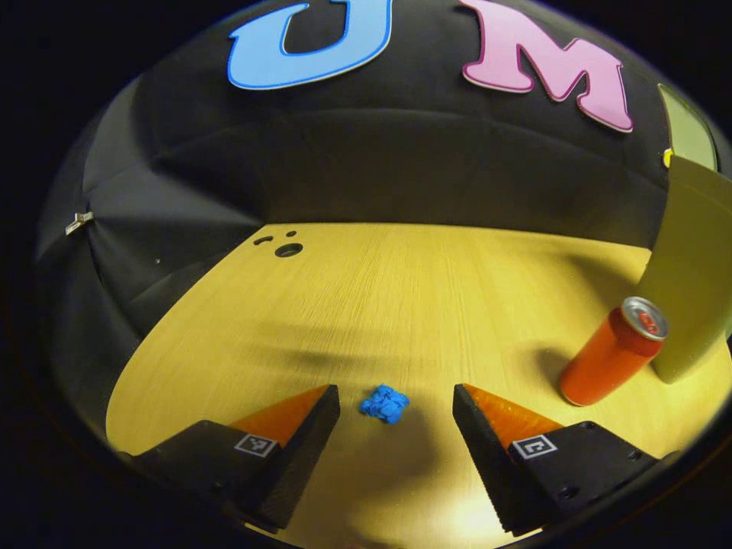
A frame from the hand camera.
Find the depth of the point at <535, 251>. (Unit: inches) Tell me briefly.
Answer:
Somewhere near 14.9in.
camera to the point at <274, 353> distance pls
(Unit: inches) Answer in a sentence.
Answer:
The camera is 9.1in from the point at <274, 353>.
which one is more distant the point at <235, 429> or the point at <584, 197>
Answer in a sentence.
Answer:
The point at <584, 197> is further.
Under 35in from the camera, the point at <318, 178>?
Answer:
Yes
